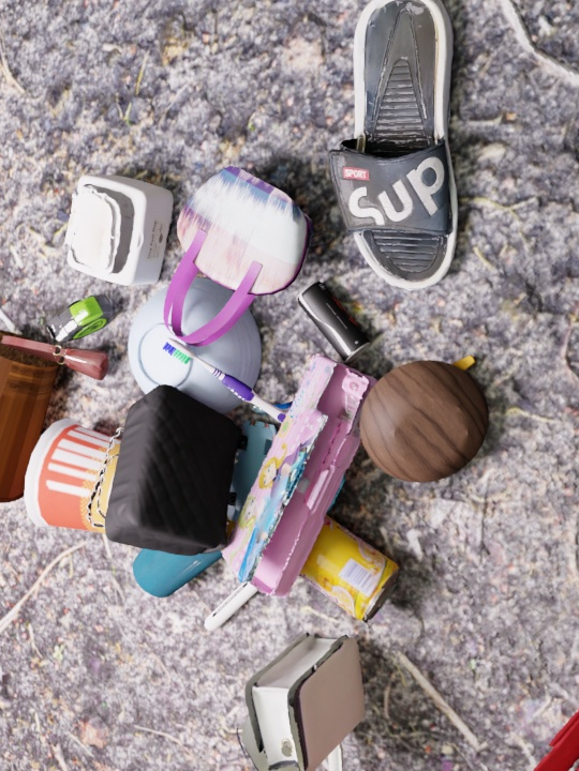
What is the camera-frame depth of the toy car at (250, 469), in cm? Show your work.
Opposite edges: (253, 422), (235, 521)
True size parallel to the image plane ≈ 10.6 cm
Size in the image = sqrt((253 - 235)^2 + (521 - 422)^2) = 101 px
Focal length ≈ 980 px
Distance from the camera = focal length * true size / size in the image = 980 * 10.6 / 101 = 102.9 cm
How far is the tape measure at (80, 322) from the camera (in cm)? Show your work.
Opposite edges: (49, 333), (114, 304)
True size parallel to the image plane ≈ 7.9 cm
Size in the image = sqrt((114 - 49)^2 + (333 - 304)^2) = 71 px
Distance from the camera = focal length * true size / size in the image = 980 * 7.9 / 71 = 109.0 cm
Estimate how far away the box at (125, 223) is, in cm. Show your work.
Opposite edges: (120, 176), (121, 285)
True size parallel to the image plane ≈ 11.5 cm
Size in the image = sqrt((121 - 120)^2 + (285 - 176)^2) = 109 px
Distance from the camera = focal length * true size / size in the image = 980 * 11.5 / 109 = 103.4 cm
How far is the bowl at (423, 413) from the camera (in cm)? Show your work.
Opposite edges: (358, 421), (488, 421)
True size parallel to the image plane ≈ 11.8 cm
Size in the image = 488 - 358 = 130 px
Distance from the camera = focal length * true size / size in the image = 980 * 11.8 / 130 = 89.0 cm
